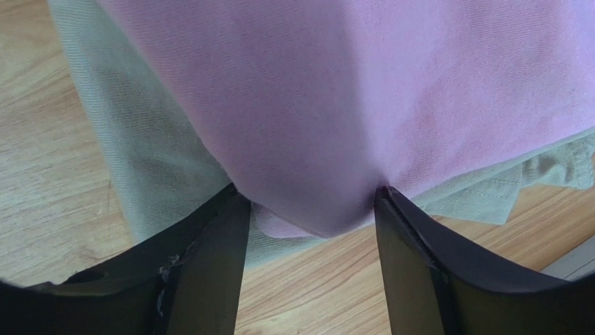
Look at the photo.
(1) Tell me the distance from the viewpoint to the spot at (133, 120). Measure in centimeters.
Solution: I'd estimate 13.4 cm.
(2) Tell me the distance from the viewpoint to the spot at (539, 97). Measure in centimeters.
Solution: I'd estimate 13.5 cm.
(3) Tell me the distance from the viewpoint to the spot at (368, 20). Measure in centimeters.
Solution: I'd estimate 11.5 cm.
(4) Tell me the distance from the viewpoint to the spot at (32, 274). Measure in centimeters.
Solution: I'd estimate 15.8 cm.
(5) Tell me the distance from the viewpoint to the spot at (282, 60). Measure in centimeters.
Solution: I'd estimate 11.5 cm.
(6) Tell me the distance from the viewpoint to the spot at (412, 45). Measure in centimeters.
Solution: I'd estimate 12.3 cm.
